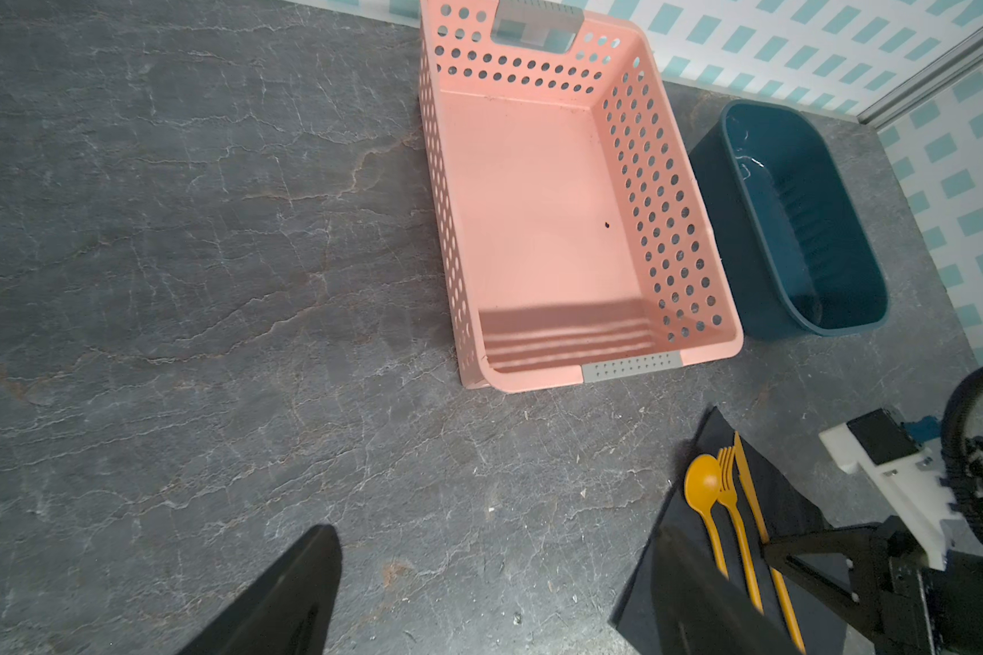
[request] What's the remaining forward stroke to the pink basket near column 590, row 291 in centimeters? Format: JSON
[reply] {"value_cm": 27}
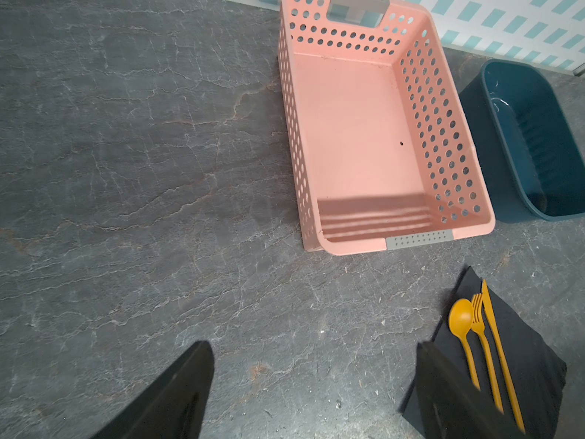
[request] What's the remaining forward stroke to the fork in centimeters? Format: JSON
[reply] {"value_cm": 17}
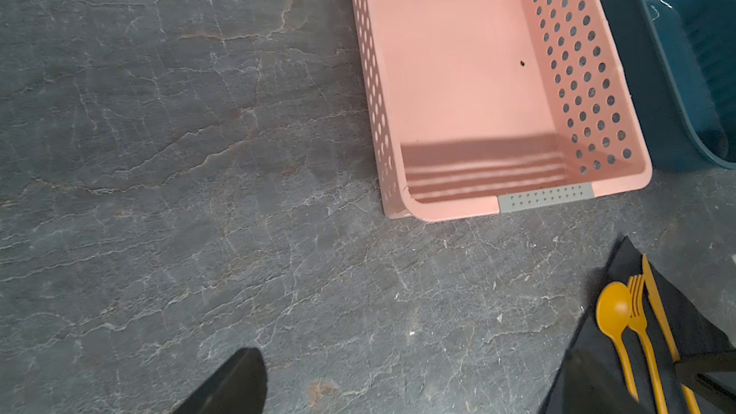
[request] What's the remaining forward stroke to the spoon near column 613, row 301 in centimeters? Format: JSON
[reply] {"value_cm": 17}
